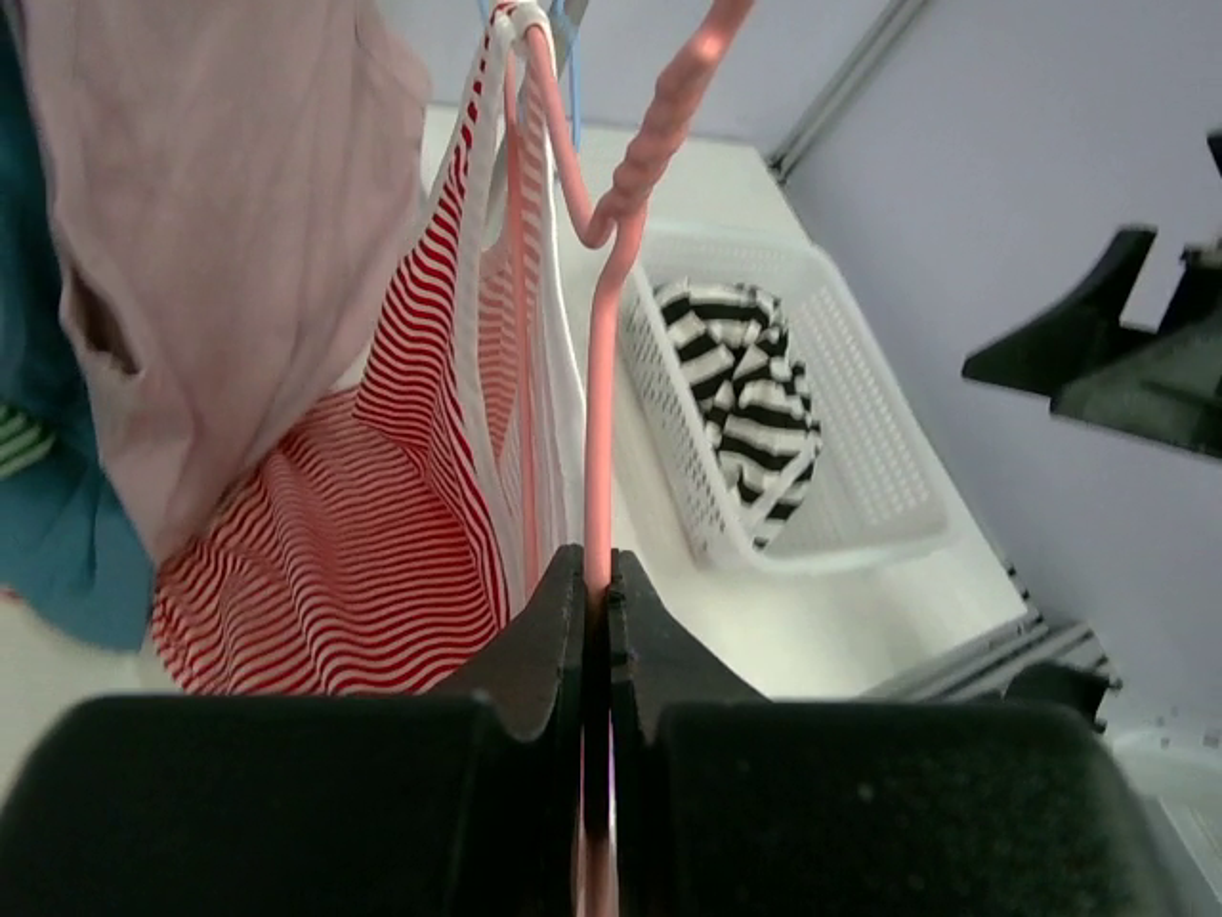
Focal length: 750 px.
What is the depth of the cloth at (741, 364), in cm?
67.9
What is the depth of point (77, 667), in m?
0.417
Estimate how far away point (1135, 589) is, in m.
0.801
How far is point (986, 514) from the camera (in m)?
0.928
